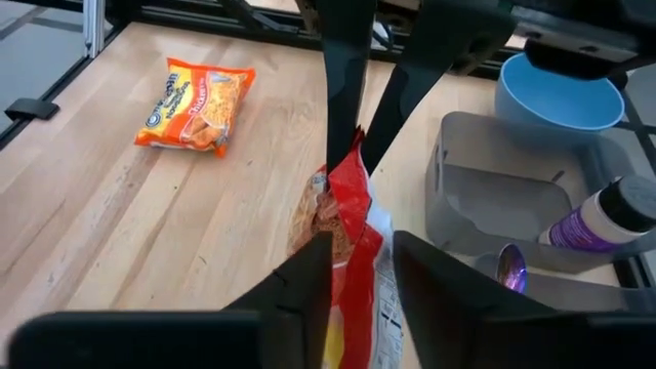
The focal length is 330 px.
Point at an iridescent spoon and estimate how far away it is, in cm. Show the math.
Position in the image: (510, 267)
Edge pixels: (497, 265), (526, 270)
Span in pixels = √((526 − 497)² + (270 − 265)²) = 29 px
True span ≈ 2.6 cm
Depth = focal length × true span ÷ span in pixels = 330 × 2.6 ÷ 29 = 29.6 cm
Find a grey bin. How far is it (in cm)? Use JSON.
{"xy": [508, 180], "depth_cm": 41.5}
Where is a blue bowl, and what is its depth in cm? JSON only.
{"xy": [545, 100], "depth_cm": 46.5}
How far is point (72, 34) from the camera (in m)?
0.531
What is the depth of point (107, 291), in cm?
30.9
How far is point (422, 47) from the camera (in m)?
0.108
